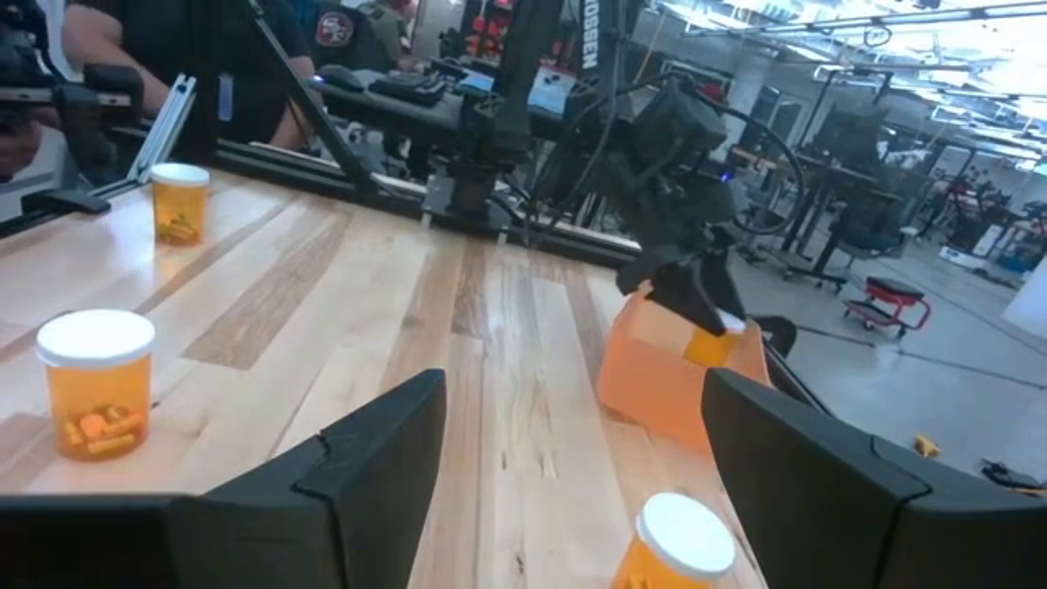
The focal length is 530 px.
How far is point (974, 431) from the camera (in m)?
3.277
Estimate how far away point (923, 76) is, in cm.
426.9
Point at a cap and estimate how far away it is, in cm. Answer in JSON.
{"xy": [175, 174], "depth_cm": 47.2}
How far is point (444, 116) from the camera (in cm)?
118.0
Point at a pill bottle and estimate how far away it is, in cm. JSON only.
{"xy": [92, 342], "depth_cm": 25.2}
